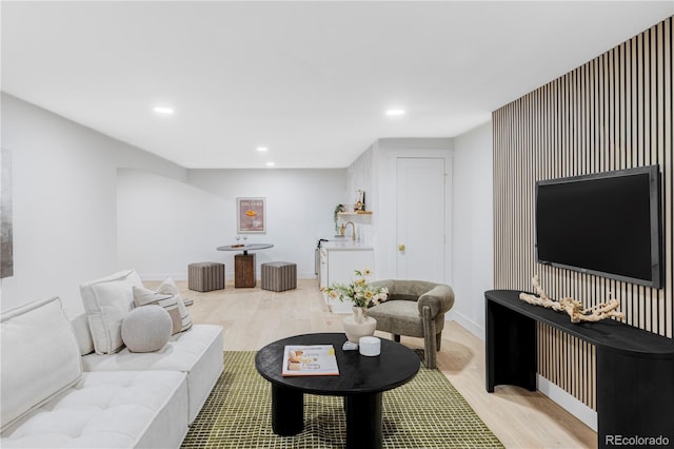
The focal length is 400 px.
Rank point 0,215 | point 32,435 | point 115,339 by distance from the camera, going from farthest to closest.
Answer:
point 0,215
point 115,339
point 32,435

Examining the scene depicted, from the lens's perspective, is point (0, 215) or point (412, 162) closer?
point (0, 215)

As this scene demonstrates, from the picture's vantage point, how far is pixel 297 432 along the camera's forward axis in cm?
251

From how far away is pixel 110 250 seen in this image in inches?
191

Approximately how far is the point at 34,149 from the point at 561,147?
14.4 feet

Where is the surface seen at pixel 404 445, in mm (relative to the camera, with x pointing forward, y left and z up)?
(2391, -408, -1327)

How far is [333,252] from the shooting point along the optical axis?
18.8ft

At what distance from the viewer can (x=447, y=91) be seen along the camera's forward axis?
3.18 meters

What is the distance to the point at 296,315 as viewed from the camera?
18.2ft

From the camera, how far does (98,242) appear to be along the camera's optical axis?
15.0ft

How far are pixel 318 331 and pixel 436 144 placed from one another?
110 inches

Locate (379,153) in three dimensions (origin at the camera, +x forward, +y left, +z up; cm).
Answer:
(514, -55, 92)

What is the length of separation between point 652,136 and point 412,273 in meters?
3.32

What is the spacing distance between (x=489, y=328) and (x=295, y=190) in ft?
20.4

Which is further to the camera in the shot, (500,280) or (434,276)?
(434,276)

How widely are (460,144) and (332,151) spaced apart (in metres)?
2.05

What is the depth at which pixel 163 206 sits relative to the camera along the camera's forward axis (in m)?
8.51

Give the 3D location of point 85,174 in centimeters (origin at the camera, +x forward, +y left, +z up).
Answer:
(436, 275, 55)

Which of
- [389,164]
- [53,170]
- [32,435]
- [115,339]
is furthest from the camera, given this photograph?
[389,164]

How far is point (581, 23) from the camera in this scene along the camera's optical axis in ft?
6.72

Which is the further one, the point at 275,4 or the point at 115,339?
the point at 115,339

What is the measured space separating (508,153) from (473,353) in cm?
200

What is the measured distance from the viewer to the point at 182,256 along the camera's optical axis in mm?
8547
